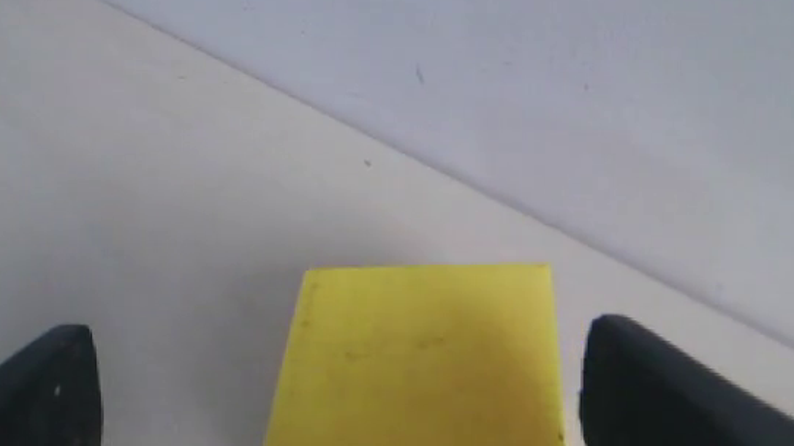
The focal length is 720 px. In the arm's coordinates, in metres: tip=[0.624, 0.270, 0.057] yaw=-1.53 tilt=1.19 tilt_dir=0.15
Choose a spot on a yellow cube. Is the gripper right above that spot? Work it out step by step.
Yellow cube: pixel (414, 398)
Spot straight below the gripper: (369, 436)
Gap right in the image: about 0.009 m
Gap up in the image: about 0.007 m
Image right, in the arm's axes = (cos(yaw), sin(yaw)) = (cos(-1.53), sin(-1.53)) = (0.041, -0.999)
Image up, in the arm's axes = (-sin(yaw), cos(yaw)) = (0.999, 0.041)
Move = gap right * image right + gap up * image up = 0.009 * (0.041, -0.999) + 0.007 * (0.999, 0.041) = (0.007, -0.009) m
Goal = tip + move = (0.624, 0.270) + (0.007, -0.009) = (0.631, 0.261) m
Length of the move = sqrt(0.007^2 + (-0.009)^2) = 0.011 m
Lined up (within 0.02 m)? 0.011 < 0.02, so yes
